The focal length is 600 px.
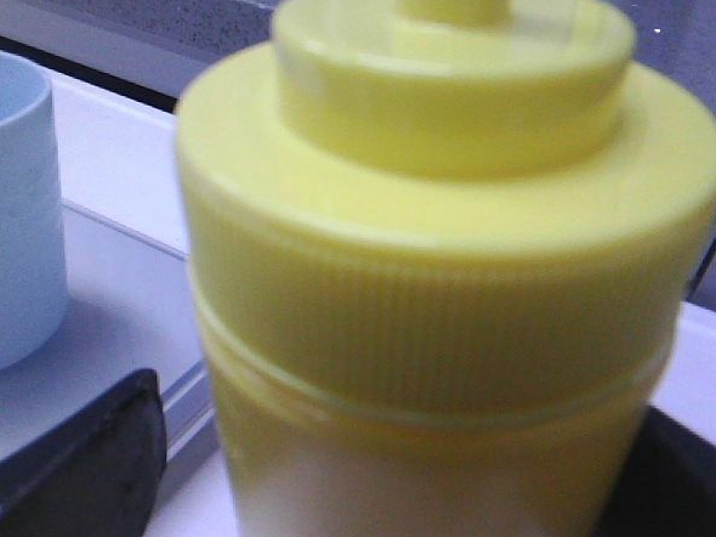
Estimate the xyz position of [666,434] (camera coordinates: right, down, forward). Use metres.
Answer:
(0.044, 0.024, 0.087)

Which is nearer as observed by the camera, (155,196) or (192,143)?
(192,143)

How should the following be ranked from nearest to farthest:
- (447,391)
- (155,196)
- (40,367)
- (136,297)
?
1. (447,391)
2. (40,367)
3. (136,297)
4. (155,196)

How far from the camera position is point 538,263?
0.179 ft

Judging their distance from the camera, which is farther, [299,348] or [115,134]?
[115,134]

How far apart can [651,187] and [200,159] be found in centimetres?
5.0

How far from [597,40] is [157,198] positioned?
324mm

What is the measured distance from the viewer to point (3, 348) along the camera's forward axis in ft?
0.617

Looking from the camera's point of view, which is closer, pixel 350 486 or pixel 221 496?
pixel 350 486

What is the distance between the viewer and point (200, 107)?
0.242 ft

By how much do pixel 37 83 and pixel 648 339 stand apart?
0.176 m

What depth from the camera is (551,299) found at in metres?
0.056

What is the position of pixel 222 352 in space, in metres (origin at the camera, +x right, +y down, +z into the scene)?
(-0.016, 0.010, 0.072)

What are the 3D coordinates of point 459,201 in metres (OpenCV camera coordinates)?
(0.010, -0.007, 0.059)

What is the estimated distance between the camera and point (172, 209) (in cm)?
34.8

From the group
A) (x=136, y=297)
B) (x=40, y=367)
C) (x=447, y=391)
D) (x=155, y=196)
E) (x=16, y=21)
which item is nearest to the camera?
(x=447, y=391)

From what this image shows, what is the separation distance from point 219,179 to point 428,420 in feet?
0.109

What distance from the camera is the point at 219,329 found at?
0.231 ft

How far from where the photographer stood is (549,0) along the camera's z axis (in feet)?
0.258

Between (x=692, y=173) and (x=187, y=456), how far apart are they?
0.637 feet

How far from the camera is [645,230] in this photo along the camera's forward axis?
6.0cm

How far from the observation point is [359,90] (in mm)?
60
